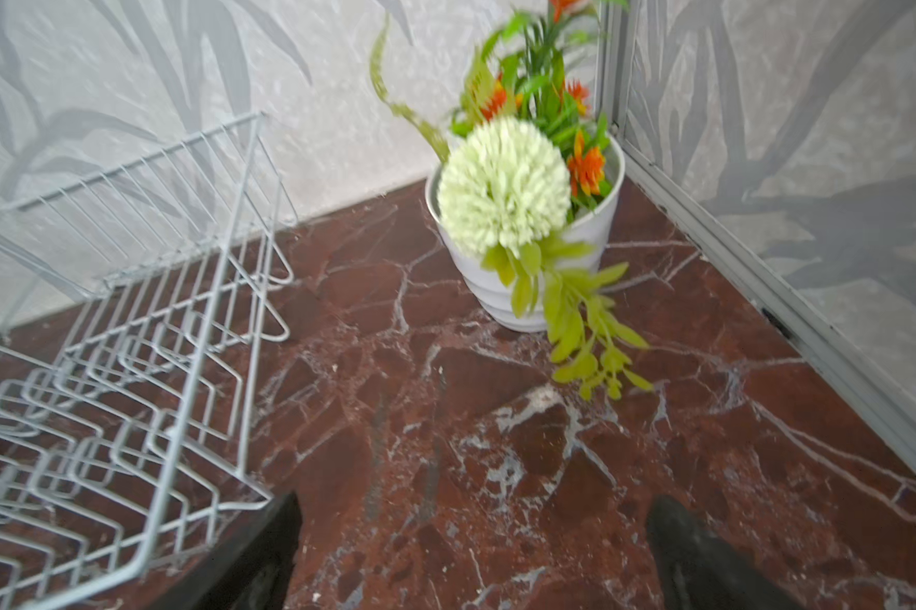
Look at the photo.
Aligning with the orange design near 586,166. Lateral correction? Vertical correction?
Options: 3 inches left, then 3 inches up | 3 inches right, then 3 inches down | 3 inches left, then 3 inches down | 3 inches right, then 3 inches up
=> 3 inches right, then 3 inches up
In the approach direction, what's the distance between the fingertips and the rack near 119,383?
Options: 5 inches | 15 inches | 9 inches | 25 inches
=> 9 inches
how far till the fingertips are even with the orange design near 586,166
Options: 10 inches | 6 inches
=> 6 inches
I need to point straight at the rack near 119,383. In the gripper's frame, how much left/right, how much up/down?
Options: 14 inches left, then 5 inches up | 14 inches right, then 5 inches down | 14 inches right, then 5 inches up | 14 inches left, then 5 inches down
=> 14 inches left, then 5 inches down
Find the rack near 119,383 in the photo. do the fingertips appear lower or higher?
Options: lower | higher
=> lower
